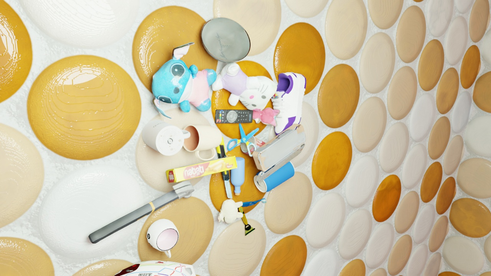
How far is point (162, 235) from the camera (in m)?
1.03
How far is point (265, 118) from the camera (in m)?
1.20
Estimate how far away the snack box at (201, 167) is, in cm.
107.3
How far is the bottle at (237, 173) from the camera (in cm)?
121.2
